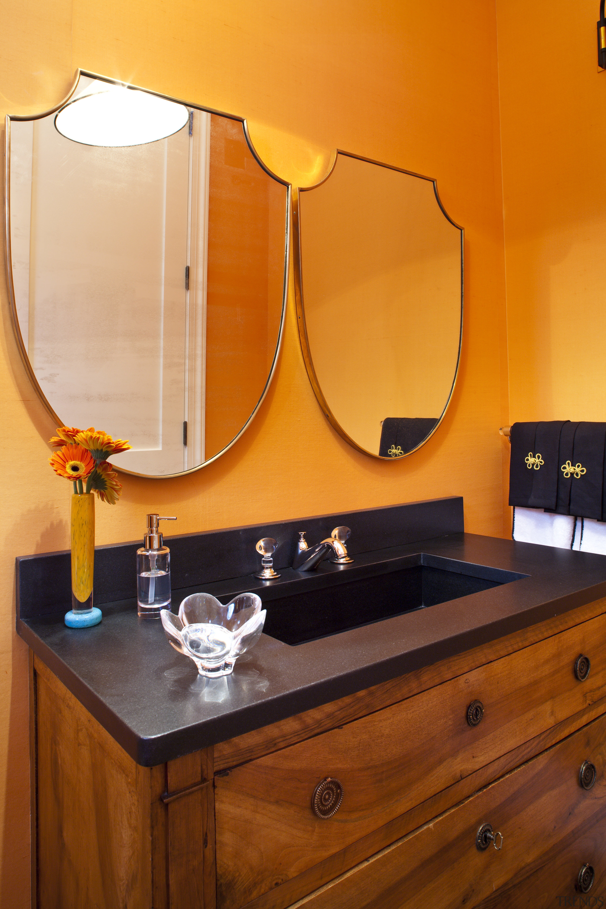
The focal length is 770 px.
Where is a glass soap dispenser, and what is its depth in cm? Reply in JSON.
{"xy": [153, 572], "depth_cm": 133.7}
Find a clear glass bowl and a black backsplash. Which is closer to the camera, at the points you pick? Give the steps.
Clear glass bowl: pixel (214, 630), depth ≈ 113.7 cm
Black backsplash: pixel (227, 551), depth ≈ 156.9 cm
Depths: 113.7 < 156.9
Closer to the camera: clear glass bowl
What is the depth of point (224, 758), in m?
1.026
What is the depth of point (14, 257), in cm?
134.2
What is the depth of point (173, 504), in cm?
153.7
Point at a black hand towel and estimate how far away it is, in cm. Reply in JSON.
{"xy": [561, 460], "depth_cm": 195.0}
